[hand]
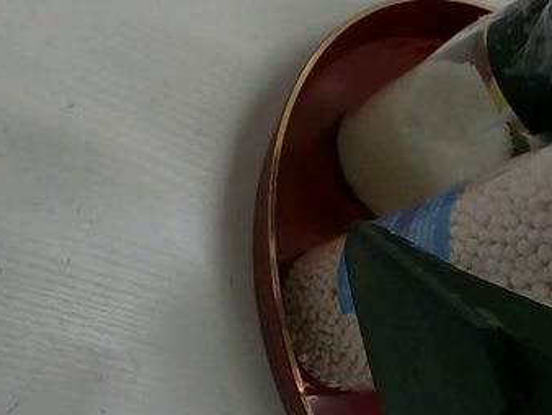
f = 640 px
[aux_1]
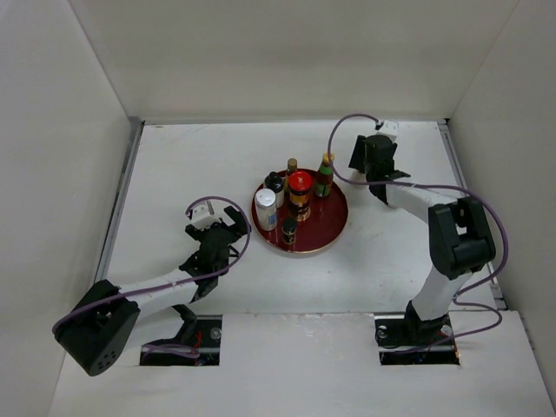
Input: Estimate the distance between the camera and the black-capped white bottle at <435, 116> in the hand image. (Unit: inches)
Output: about 9.9 inches
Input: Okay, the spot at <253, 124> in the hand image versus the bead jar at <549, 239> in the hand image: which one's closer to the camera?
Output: the bead jar at <549, 239> in the hand image
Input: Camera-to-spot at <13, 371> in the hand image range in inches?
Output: about 7.8 inches
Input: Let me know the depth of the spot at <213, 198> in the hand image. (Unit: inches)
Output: about 10.2 inches
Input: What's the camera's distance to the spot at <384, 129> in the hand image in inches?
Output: about 10.6 inches
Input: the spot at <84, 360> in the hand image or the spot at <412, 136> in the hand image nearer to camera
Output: the spot at <84, 360> in the hand image
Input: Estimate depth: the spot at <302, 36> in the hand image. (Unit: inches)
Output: about 12.4 inches
